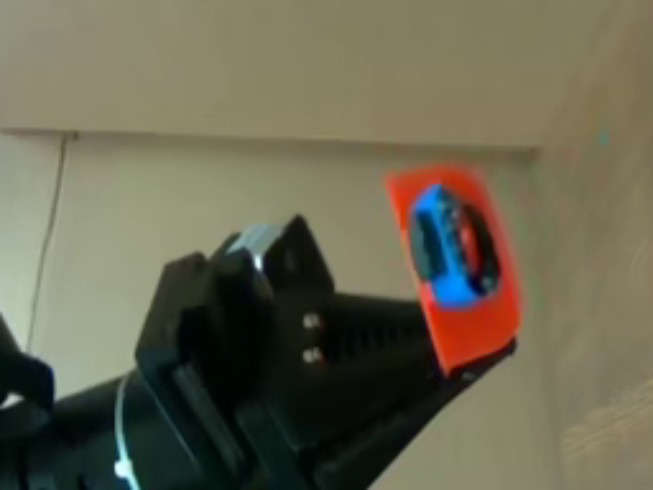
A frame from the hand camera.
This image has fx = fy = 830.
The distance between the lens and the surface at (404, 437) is 9.9 inches.
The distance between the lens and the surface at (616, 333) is 30.7 inches.
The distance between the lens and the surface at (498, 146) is 41.9 inches.
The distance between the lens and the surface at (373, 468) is 9.8 inches.
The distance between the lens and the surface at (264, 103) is 38.9 inches.
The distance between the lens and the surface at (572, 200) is 36.7 inches.
